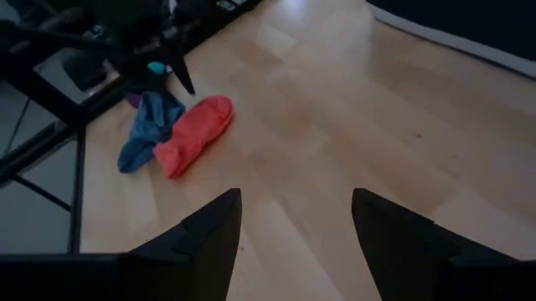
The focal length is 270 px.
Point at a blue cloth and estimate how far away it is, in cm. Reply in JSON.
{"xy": [161, 109], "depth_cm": 40.7}
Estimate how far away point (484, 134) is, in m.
0.235
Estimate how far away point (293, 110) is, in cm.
35.0
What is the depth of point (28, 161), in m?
0.579
